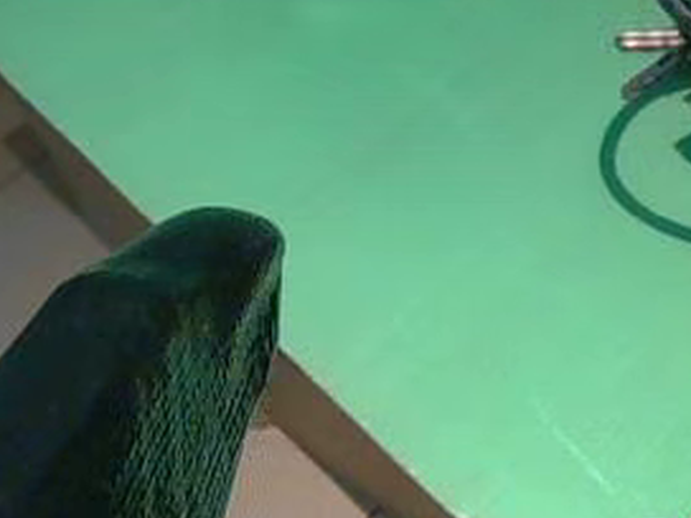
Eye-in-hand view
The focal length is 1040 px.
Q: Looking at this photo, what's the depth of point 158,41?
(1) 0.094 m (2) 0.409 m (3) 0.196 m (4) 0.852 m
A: (2)
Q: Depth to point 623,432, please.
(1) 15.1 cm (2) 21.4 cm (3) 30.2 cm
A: (3)
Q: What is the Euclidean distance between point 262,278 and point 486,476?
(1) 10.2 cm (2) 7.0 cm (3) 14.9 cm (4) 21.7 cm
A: (4)
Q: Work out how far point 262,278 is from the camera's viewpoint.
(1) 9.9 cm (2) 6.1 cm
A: (1)
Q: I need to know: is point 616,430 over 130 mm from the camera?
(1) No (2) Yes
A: (2)
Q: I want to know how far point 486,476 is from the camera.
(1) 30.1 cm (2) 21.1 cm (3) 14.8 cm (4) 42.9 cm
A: (1)
